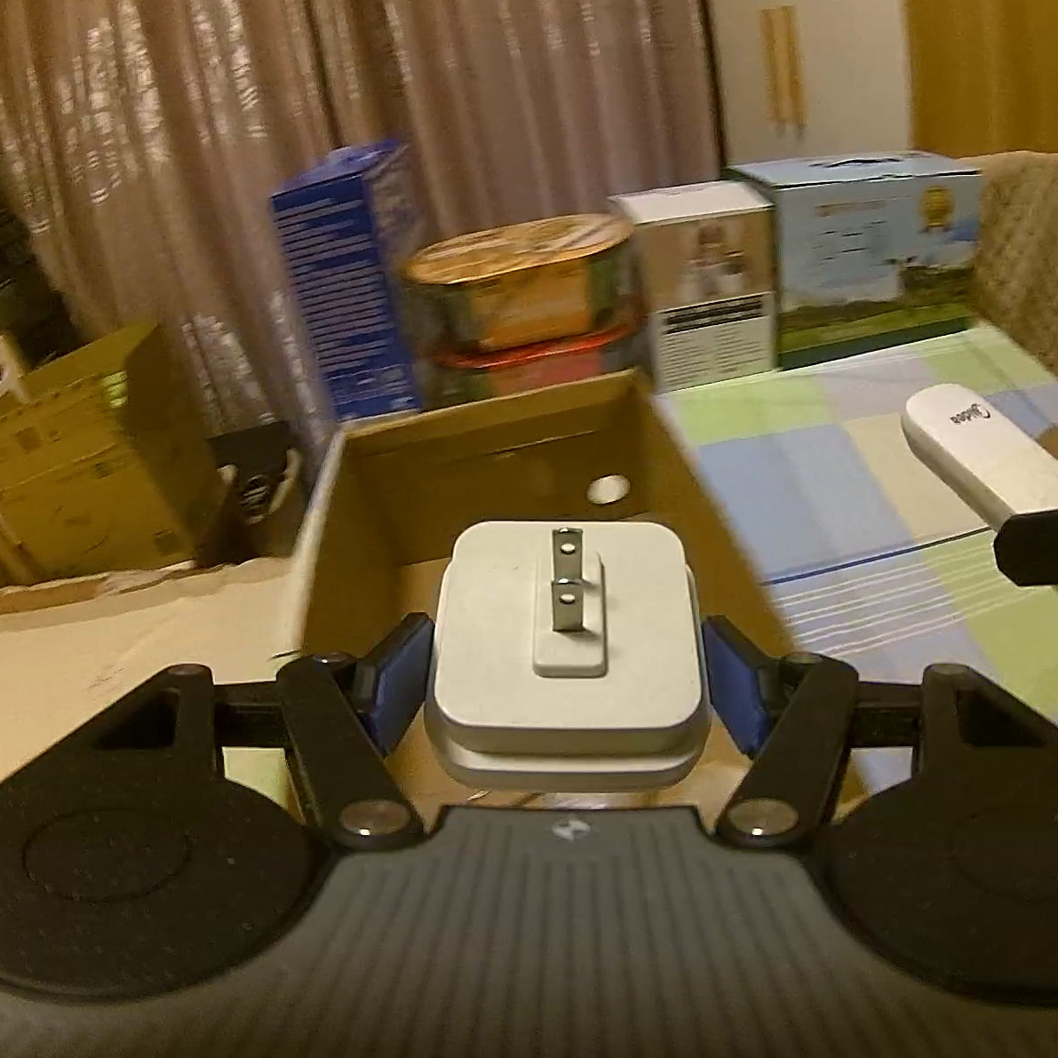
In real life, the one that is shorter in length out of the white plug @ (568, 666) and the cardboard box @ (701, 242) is the white plug.
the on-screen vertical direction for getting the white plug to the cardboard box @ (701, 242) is up
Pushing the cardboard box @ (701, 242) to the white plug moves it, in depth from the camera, closer
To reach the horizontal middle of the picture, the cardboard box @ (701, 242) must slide left.
